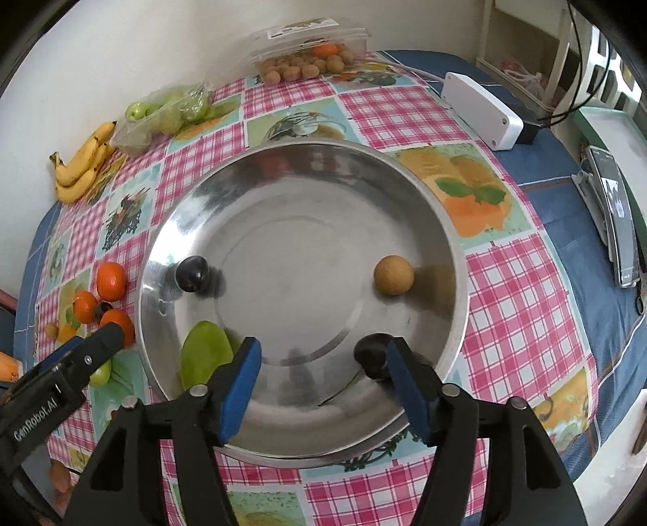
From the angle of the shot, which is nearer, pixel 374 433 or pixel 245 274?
pixel 374 433

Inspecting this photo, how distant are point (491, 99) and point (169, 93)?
495mm

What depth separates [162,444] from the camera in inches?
5.44

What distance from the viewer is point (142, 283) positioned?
0.157 metres

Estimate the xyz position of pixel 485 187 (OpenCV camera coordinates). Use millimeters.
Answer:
(149, -83, 180)

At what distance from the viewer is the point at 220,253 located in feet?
0.629

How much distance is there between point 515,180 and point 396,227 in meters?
0.154

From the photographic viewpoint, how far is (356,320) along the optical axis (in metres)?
0.159

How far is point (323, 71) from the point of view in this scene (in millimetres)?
281

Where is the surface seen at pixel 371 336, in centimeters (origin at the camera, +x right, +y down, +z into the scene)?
(2.9, 3.4, 14.0)

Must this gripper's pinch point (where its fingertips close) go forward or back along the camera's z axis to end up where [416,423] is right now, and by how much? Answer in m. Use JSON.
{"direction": "back", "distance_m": 0.060}

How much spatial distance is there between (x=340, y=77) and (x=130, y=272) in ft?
1.214

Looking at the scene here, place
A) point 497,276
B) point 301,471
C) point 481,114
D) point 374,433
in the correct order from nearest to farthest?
point 374,433 → point 301,471 → point 497,276 → point 481,114

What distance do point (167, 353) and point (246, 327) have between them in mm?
65

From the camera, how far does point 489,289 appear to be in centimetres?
15.0

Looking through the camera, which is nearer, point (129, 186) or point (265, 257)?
point (265, 257)

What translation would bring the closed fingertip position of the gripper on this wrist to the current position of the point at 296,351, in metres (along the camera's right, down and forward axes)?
(-0.018, 0.012, 0.028)

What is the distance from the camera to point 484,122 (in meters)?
0.188

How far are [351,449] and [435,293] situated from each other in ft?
0.334

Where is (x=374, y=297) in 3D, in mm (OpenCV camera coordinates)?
(35, 13, 162)

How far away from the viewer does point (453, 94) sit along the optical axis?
0.208 metres

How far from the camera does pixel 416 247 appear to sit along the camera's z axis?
16.0cm

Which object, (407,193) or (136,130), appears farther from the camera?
(136,130)

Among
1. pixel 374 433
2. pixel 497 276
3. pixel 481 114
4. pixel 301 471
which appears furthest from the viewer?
pixel 481 114

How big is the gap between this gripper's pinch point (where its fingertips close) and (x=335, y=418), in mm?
48

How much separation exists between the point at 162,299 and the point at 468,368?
229mm

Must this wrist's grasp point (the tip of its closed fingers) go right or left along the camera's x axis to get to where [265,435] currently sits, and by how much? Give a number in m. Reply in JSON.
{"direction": "left", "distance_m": 0.035}
